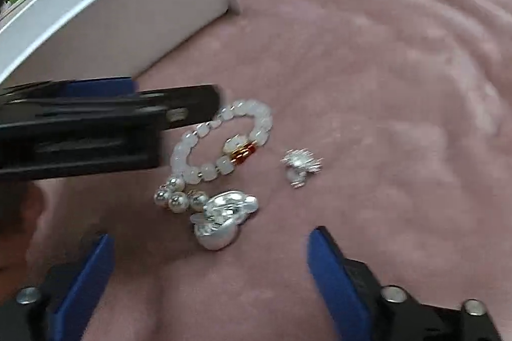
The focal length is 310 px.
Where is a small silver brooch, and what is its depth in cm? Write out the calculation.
Location: (300, 165)
Endpoints: (286, 176), (312, 153)
Size in the image = √((312 - 286)² + (176 - 153)²) = 35 px
Physical size ≈ 1.9 cm
Depth = focal length × physical size / size in the image = 310 × 1.9 / 35 = 16.8 cm
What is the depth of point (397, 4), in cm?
20.9
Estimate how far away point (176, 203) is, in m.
0.17
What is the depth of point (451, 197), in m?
0.11
